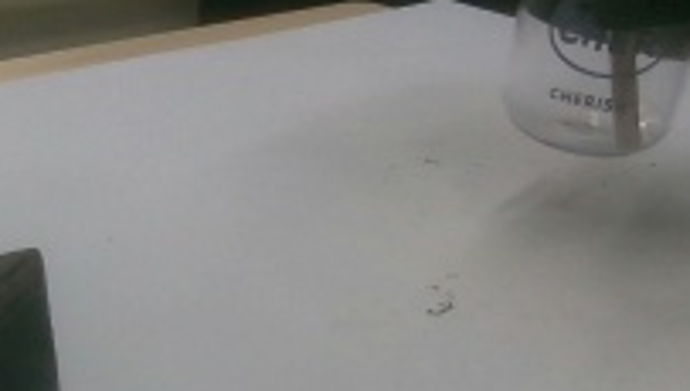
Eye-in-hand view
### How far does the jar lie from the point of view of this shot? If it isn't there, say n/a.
28.7cm

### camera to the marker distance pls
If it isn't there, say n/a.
n/a

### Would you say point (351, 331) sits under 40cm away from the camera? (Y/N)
Y

